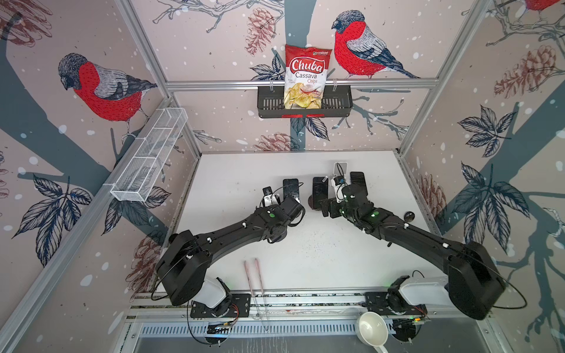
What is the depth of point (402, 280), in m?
0.671
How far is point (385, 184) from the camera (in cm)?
108.6
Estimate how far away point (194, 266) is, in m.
0.414
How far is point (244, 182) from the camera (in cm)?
110.2
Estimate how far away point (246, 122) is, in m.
1.137
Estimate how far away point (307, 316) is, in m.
0.732
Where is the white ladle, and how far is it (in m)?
(371, 327), 0.697 m
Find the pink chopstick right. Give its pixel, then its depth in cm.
(256, 261), 83.1 cm
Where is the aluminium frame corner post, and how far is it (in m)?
(188, 129), 1.144 m
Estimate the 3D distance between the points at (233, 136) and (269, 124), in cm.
22.6
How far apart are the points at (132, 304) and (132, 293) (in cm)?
3.5
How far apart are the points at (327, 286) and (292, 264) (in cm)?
15.1
